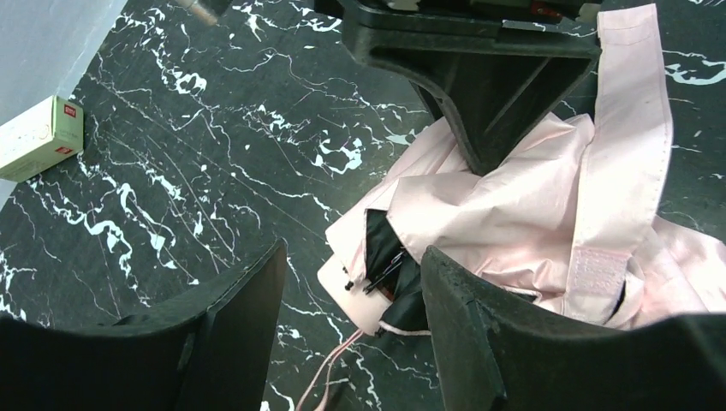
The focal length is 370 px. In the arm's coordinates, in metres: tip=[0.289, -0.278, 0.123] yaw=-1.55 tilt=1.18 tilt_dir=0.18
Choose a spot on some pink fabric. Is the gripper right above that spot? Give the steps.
Pink fabric: at (550, 227)
Where the gripper would land: (388, 268)
Offset right in the picture ≈ 0.078 m
Offset up in the picture ≈ 0.012 m
Picture right, in the arm's axes = (cos(yaw), sin(yaw)) = (cos(-1.55), sin(-1.55)) = (0.021, -1.000)
Picture up, in the arm's axes = (-sin(yaw), cos(yaw)) = (1.000, 0.021)
Move = offset right × picture right + offset up × picture up = 0.078 × (0.021, -1.000) + 0.012 × (1.000, 0.021) = (0.014, -0.078) m
Goal = tip + move = (0.289, -0.278) + (0.014, -0.078) = (0.303, -0.356) m
Distance to move = √(0.014² + (-0.078)²) = 0.079 m
Lined up (within 0.02 m)? 0.079 ≥ 0.02, so no
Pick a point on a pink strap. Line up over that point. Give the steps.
Pink strap: at (626, 156)
Where the gripper would land: (388, 268)
Offset right in the picture ≈ 0.110 m
Offset up in the picture ≈ 0.039 m
Picture right, in the arm's axes = (cos(yaw), sin(yaw)) = (cos(-1.55), sin(-1.55)) = (0.021, -1.000)
Picture up, in the arm's axes = (-sin(yaw), cos(yaw)) = (1.000, 0.021)
Move = offset right × picture right + offset up × picture up = 0.110 × (0.021, -1.000) + 0.039 × (1.000, 0.021) = (0.041, -0.109) m
Goal = tip + move = (0.289, -0.278) + (0.041, -0.109) = (0.330, -0.387) m
Distance to move = √(0.041² + (-0.109)²) = 0.116 m
Lined up before the move (within 0.02 m)? 0.116 ≥ 0.02, so no
